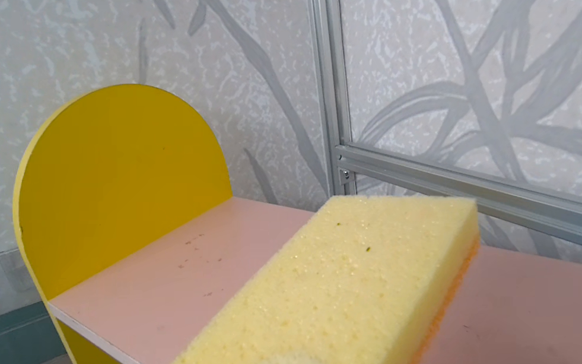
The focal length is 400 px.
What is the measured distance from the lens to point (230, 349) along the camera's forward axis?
0.121 metres

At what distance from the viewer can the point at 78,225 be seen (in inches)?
12.90

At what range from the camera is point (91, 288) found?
323 mm

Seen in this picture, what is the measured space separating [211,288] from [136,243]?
112mm

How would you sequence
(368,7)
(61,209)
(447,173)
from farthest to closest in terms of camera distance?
1. (368,7)
2. (447,173)
3. (61,209)

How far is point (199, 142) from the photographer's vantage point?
1.345ft

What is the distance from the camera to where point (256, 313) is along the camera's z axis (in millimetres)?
131

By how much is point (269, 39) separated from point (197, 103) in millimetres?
129

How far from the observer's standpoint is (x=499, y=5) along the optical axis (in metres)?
0.389

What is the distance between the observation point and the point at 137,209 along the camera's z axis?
0.366m

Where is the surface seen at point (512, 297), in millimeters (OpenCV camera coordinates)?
(134, 66, 230)

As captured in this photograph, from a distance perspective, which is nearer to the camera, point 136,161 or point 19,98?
point 136,161

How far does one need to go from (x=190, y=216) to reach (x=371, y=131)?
298mm

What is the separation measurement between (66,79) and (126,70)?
0.061 m

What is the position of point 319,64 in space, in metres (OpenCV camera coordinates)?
(0.042, -0.157, 0.599)

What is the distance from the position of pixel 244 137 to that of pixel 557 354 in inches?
17.87

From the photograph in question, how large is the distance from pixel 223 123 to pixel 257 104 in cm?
5.4

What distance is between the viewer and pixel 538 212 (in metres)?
0.377

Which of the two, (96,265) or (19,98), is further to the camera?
(19,98)

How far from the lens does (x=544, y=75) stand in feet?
1.211

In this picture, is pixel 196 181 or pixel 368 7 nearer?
pixel 196 181

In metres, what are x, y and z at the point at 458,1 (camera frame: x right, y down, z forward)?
(0.174, -0.173, 0.423)

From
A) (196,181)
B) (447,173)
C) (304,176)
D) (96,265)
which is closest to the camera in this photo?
(96,265)
